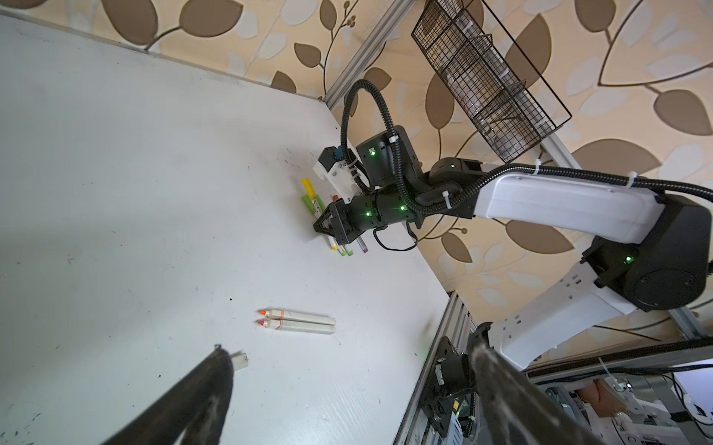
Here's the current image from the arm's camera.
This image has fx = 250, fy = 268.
* **depth at the spot at <106, 297> (inches):** 9.3
* **depth at the spot at <547, 66> (inches):** 22.5
* **the spot at <197, 68> z distance from camera (inches):** 18.9
* **the spot at <522, 96> distance from lens (inches):** 22.4
* **further back: the spot at <77, 48> or the spot at <453, 427>:** spot at <453, 427>
